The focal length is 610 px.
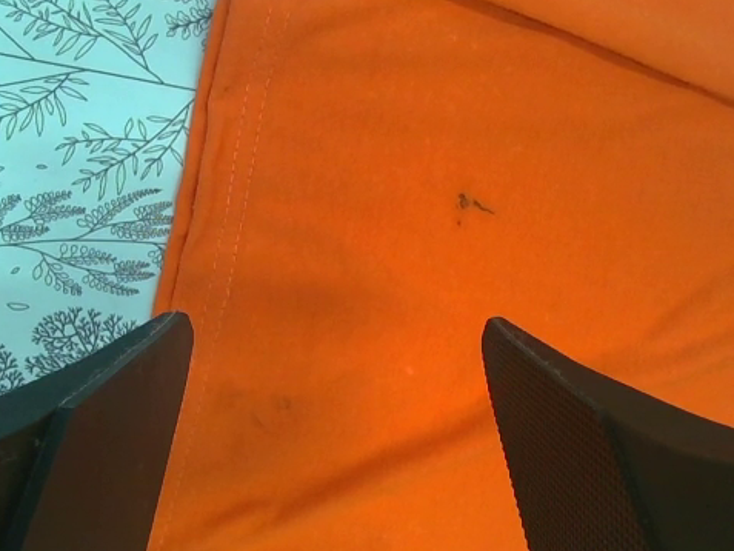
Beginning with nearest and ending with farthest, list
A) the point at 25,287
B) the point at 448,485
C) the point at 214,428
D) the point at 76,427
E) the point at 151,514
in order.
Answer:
the point at 76,427 → the point at 151,514 → the point at 25,287 → the point at 214,428 → the point at 448,485

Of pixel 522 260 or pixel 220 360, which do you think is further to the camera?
pixel 522 260

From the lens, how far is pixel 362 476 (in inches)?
8.97

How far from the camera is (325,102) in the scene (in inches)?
8.09

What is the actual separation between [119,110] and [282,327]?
9.1 cm

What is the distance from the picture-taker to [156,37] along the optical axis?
191 mm

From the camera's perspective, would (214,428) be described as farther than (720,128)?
No

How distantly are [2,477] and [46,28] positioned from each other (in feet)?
0.54

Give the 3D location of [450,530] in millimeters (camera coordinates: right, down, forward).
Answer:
(32, 99, 239)

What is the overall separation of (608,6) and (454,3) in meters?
0.06

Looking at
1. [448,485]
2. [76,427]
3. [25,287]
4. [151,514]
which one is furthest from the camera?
[448,485]

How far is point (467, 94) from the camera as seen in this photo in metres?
0.22

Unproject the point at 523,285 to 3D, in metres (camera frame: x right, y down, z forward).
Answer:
(0.059, 0.004, 0.232)

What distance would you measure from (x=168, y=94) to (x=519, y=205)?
0.13m

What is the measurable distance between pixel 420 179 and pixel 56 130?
124 mm

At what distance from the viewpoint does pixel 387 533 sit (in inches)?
9.19

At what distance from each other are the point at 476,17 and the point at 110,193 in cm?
14.1

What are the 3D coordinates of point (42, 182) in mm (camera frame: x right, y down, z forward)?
(-105, -30, 188)

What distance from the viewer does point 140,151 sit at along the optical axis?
19.4cm

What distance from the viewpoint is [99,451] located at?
95 millimetres

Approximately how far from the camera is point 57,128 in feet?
0.61

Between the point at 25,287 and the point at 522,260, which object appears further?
the point at 522,260

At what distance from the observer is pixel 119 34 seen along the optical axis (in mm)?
188
